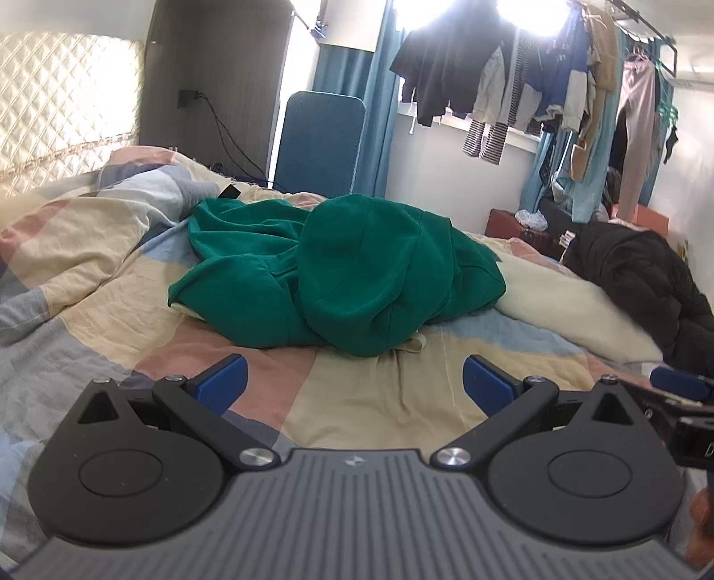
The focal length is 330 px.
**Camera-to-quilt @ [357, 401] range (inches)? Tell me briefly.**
Around 13.3in.

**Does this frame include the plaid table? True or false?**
False.

